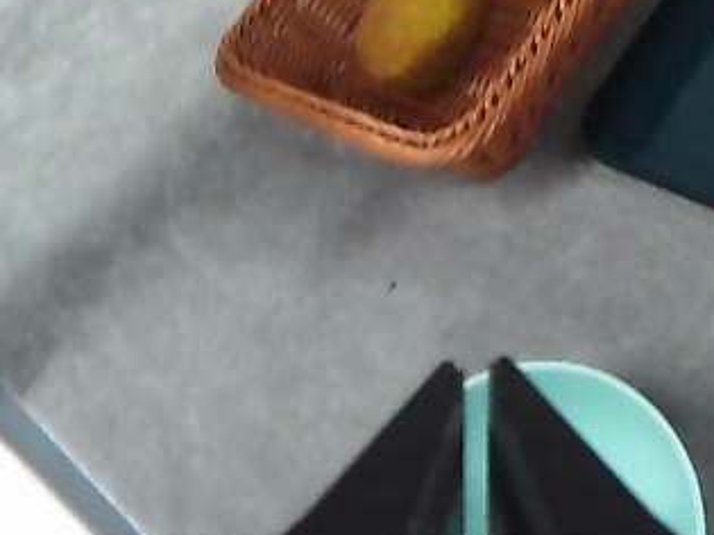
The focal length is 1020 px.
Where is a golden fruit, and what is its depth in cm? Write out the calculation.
Pixel: (420, 26)
Edges: (363, 9), (470, 52)
Span in the image = √((470 − 363)² + (52 − 9)²) = 115 px
Real span ≈ 6.0 cm
Distance = focal length × real span ÷ span in the image = 1020 × 6.0 ÷ 115 = 53.2 cm
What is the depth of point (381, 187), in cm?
51.8
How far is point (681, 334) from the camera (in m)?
0.41
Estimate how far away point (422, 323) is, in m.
0.46
